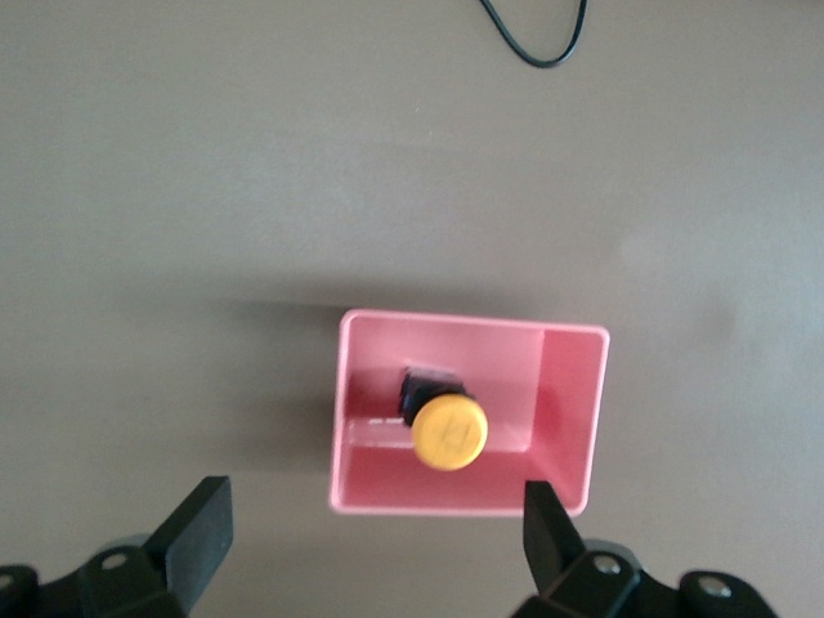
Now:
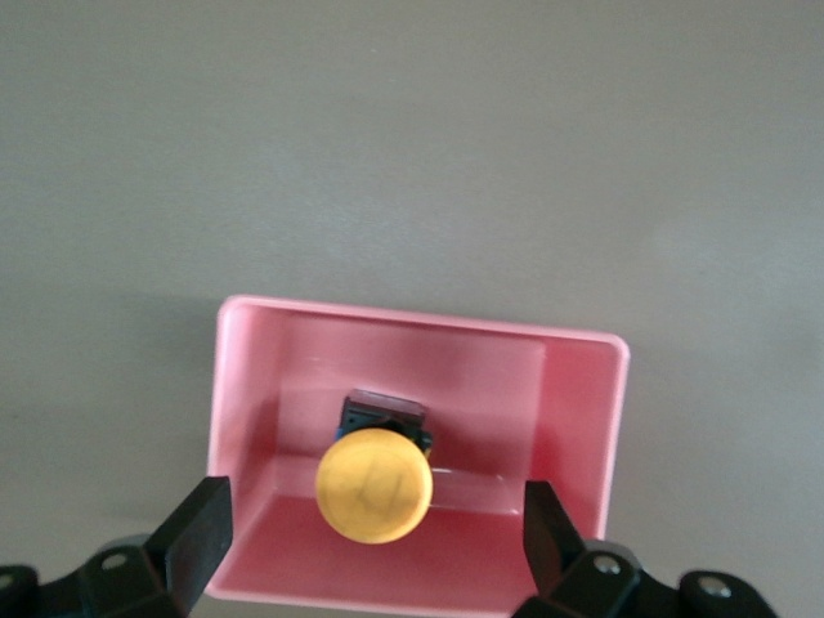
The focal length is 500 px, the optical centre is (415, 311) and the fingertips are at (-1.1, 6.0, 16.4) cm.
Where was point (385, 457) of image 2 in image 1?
[459, 414]
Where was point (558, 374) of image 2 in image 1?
[556, 352]
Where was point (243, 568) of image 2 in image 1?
[354, 491]
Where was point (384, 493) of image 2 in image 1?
[458, 437]
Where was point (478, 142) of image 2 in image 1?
[493, 180]
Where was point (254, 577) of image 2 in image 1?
[362, 497]
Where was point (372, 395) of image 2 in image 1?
[422, 370]
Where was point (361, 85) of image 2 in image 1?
[406, 136]
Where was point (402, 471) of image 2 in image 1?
[469, 422]
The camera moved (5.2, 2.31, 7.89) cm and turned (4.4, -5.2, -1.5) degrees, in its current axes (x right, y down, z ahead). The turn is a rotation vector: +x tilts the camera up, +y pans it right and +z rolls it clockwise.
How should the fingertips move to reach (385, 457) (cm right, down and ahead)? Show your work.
Match in image 1: (459, 414)
Lens distortion: small
With the camera's turn undone = (459, 414) rotated by (-4.4, 5.2, 1.5) degrees = (503, 458)
Parallax in x = 503 - 385 = 118 px
Pixels from centre = 503 - 415 = 88 px
Depth = (focal length * move right - pixels from centre * move ahead) / parallax = (500 * 5.2 - 88 * 7.89) / 118 = (2600 - 694.32) / 118 = 1905.68 / 118 = 16.1 cm
Right of the camera = (x - centre x) * depth / focal length = (385 - 415) * 16.1 / 500 = -1.0 cm
Down from the camera = (y - centre y) * depth / focal length = (457 - 311) * 16.1 / 500 = 4.7 cm
Offset = (right, down, depth) - fingertips = (-1.0, 4.7, 16.1) - (-1.1, 6.0, 16.4) = (0.1, -1.3, -0.3) cm
Between the fingers? maybe
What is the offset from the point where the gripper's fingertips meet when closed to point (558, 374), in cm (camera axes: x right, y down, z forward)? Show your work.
Match in image 1: (556, 352)
Lens distortion: small
With the camera's turn undone = (556, 352) rotated by (-4.4, 5.2, 1.5) degrees = (606, 397)
Parallax in x = 606 - 558 = 48 px
Pixels from centre = 606 - 415 = 191 px
Depth = (focal length * move right - pixels from centre * move ahead) / parallax = (500 * 5.2 - 191 * 7.89) / 48 = (2600 - 1506.99) / 48 = 1093.01 / 48 = 22.8 cm
Right of the camera = (x - centre x) * depth / focal length = (558 - 415) * 22.8 / 500 = 6.5 cm
Down from the camera = (y - centre y) * depth / focal length = (374 - 311) * 22.8 / 500 = 2.9 cm
Offset = (right, down, depth) - fingertips = (6.5, 2.9, 22.8) - (-1.1, 6.0, 16.4) = (7.6, -3.1, 6.4) cm
Between the fingers? no
